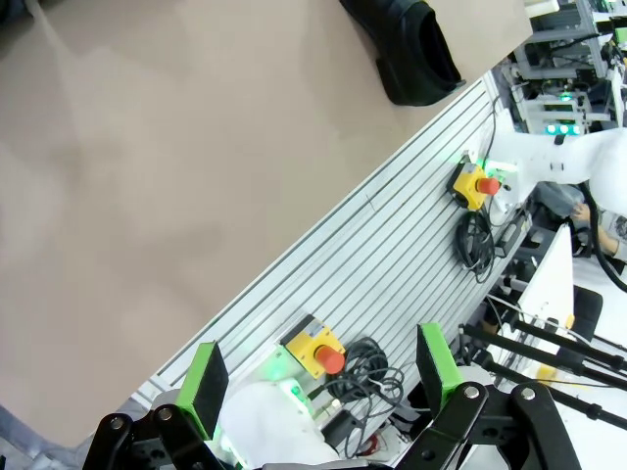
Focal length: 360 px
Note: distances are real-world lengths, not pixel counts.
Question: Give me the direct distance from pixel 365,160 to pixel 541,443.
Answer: They're about 40.7 centimetres apart.

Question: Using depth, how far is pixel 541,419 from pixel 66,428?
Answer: Somewhere around 44.6 centimetres.

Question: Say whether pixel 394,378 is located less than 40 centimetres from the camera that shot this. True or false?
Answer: False.

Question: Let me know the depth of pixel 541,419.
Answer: Depth: 7.7 centimetres.

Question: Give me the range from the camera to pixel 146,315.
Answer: Approximately 33.5 centimetres.

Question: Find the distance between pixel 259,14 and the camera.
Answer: The depth is 32.8 centimetres.

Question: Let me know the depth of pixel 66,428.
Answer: 29.5 centimetres or so.

